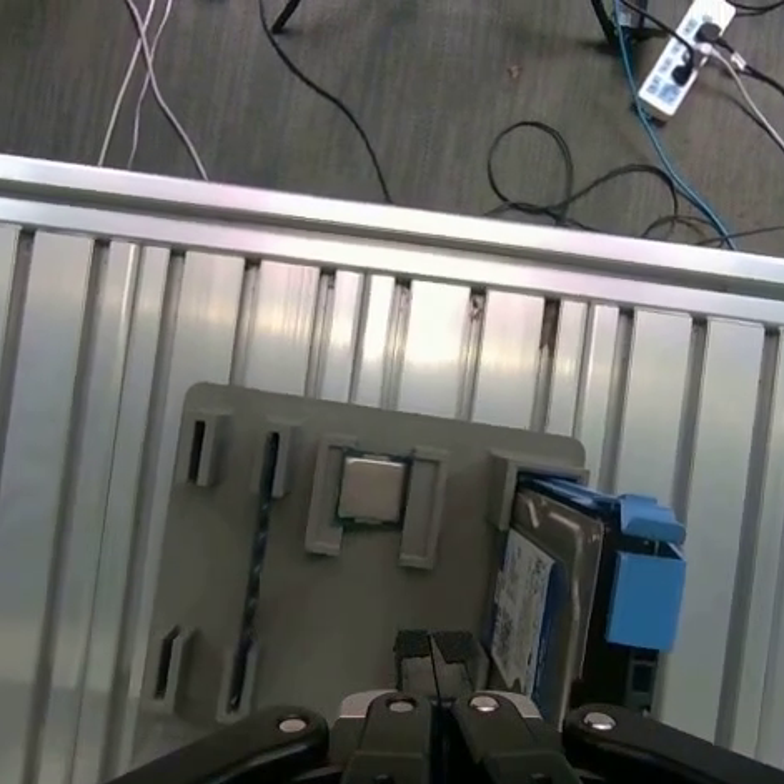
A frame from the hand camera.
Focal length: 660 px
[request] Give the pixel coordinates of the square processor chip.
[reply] 372,490
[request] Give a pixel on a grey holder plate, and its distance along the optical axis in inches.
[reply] 233,585, 13 in
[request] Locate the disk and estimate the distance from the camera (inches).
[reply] 541,603, 9 in
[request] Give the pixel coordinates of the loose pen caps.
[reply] I can't tell, because I don't see any loose pen caps.
